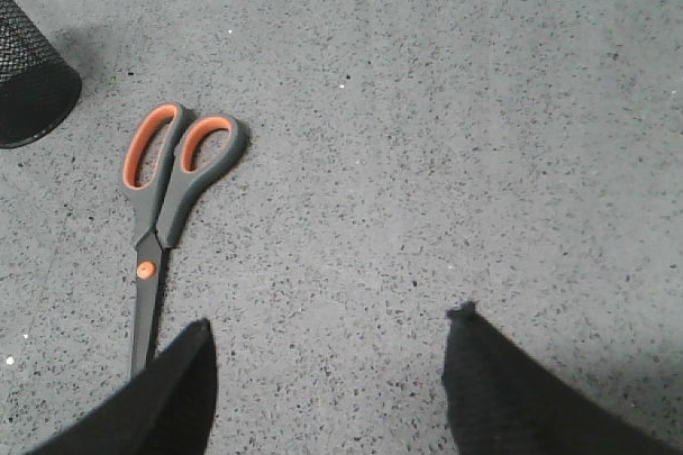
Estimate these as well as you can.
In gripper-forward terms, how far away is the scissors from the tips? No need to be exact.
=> 21 cm
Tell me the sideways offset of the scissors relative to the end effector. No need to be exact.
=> 10 cm to the left
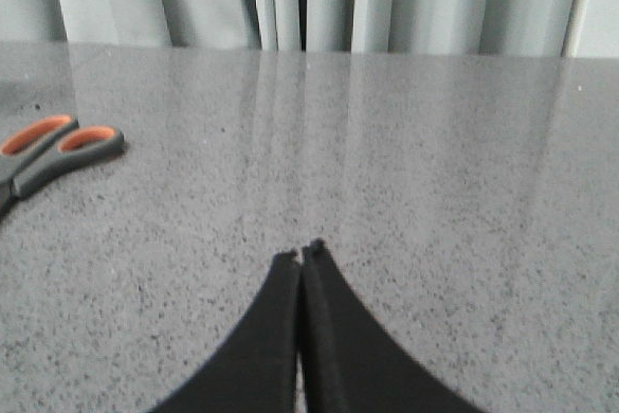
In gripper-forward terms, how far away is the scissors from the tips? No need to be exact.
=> 24 cm
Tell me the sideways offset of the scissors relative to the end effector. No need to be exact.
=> 17 cm to the left
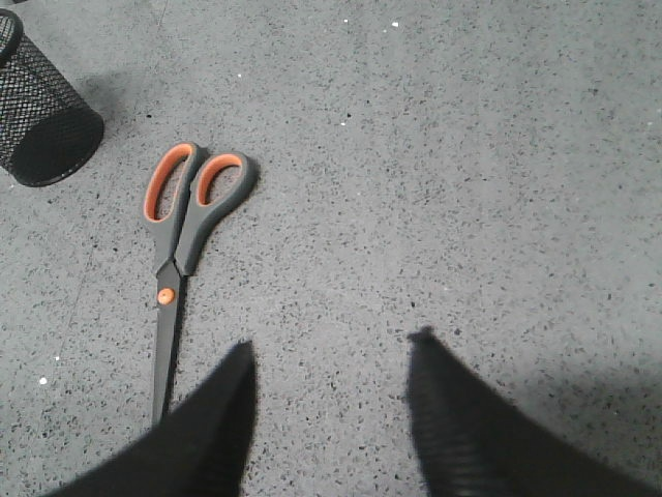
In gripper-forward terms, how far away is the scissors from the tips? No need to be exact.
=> 22 cm
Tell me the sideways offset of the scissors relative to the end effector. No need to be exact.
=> 10 cm to the left
